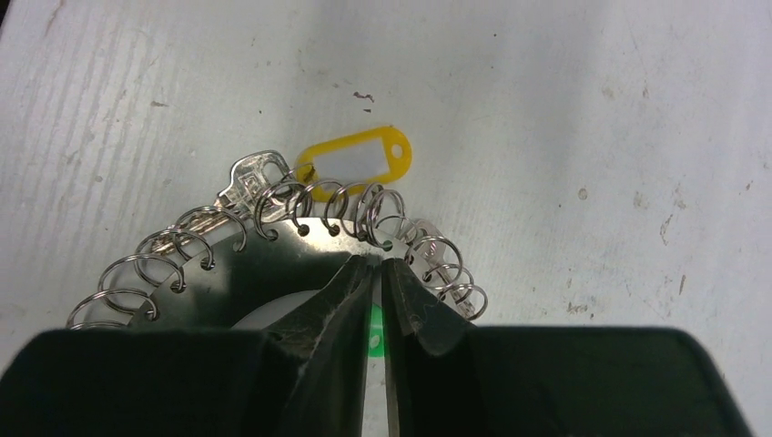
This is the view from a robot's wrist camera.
Measure how far the yellow tag located at (368, 157) is from the gripper's fingertips. Use cm. Roughly is fine. Return JSON.
Answer:
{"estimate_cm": 4}
